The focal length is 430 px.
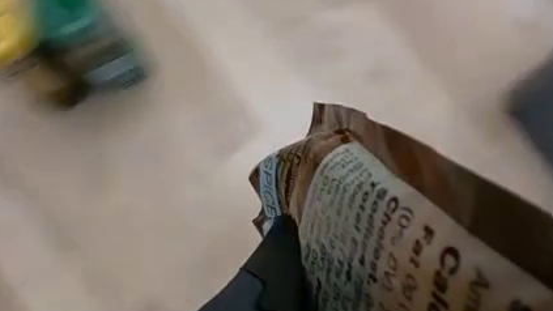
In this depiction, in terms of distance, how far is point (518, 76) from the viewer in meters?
0.366

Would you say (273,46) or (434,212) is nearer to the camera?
(434,212)

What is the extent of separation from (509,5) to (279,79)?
0.222 metres

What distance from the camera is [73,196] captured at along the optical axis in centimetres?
34.0

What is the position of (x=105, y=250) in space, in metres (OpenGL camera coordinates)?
(-0.134, -0.074, -0.334)

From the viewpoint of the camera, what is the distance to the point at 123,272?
1.089 ft

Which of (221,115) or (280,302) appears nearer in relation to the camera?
(280,302)

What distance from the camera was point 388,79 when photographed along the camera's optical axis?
362 millimetres

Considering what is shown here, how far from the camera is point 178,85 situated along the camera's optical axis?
0.356 metres

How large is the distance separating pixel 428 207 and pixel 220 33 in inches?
12.99

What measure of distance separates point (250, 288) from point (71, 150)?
323mm

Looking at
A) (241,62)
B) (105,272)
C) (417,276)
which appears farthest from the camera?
(241,62)

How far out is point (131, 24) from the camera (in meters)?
0.364

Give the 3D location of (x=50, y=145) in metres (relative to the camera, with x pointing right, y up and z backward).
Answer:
(-0.182, 0.008, -0.346)

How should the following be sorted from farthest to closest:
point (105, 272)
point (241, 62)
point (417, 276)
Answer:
point (241, 62)
point (105, 272)
point (417, 276)

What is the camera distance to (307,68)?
0.362 m

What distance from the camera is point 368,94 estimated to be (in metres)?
0.360

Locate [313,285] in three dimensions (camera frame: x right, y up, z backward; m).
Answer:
(0.007, -0.025, -0.080)

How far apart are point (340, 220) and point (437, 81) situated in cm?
32.2

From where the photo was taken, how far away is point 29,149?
34.5 cm

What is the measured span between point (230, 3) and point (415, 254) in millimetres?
347

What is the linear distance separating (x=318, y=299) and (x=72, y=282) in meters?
0.310
